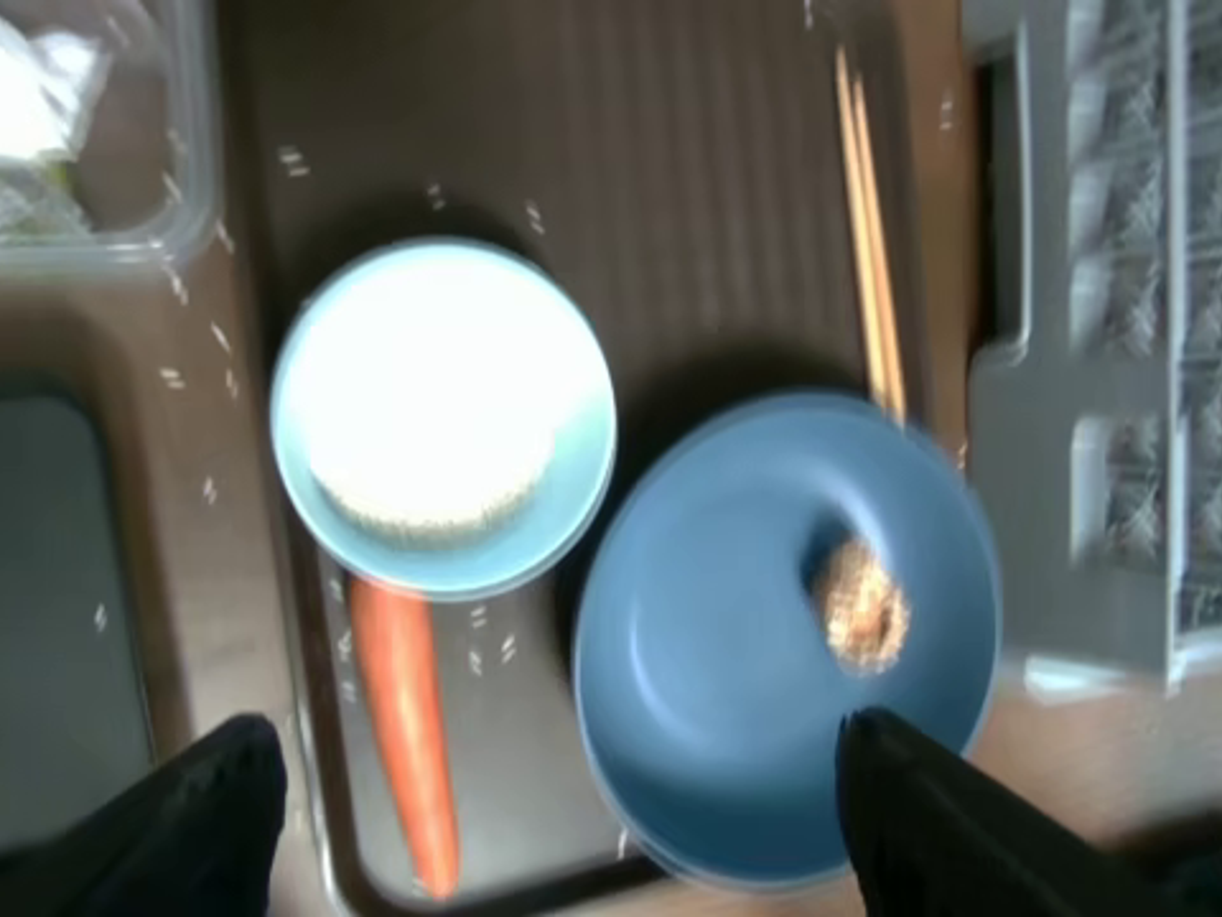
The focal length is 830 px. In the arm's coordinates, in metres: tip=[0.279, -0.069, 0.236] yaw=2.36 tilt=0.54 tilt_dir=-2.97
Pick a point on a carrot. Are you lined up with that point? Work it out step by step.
Carrot: pixel (388, 612)
Spot straight below the gripper: (365, 542)
Error right in the picture: about 0.009 m
Error up in the picture: about -0.026 m
Picture right, in the arm's axes = (cos(yaw), sin(yaw)) = (cos(2.36), sin(2.36)) = (-0.710, 0.704)
Picture up, in the arm's axes = (-sin(yaw), cos(yaw)) = (-0.704, -0.710)
Move = error right * picture right + error up * picture up = 0.009 * (-0.710, 0.704) + (-0.026) * (-0.704, -0.710) = (0.012, 0.025) m
New position = tip + move = (0.279, -0.069) + (0.012, 0.025) = (0.291, -0.044) m
Length of the move = sqrt(0.012^2 + 0.025^2) = 0.028 m
Lined up (within 0.02 m)? 0.028 >= 0.02, so no
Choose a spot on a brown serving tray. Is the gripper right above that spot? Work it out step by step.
Brown serving tray: pixel (591, 131)
Spot straight below the gripper: (365, 542)
Error right in the picture: about 0.094 m
Error up in the picture: about 0.167 m
Picture right, in the arm's axes = (cos(yaw), sin(yaw)) = (cos(2.36), sin(2.36)) = (-0.710, 0.704)
Picture up, in the arm's axes = (-sin(yaw), cos(yaw)) = (-0.704, -0.710)
Move = error right * picture right + error up * picture up = 0.094 * (-0.710, 0.704) + 0.167 * (-0.704, -0.710) = (-0.184, -0.052) m
New position = tip + move = (0.279, -0.069) + (-0.184, -0.052) = (0.095, -0.121) m
Length of the move = sqrt((-0.184)^2 + (-0.052)^2) = 0.191 m
Lined up (within 0.02 m)? 0.191 >= 0.02, so no
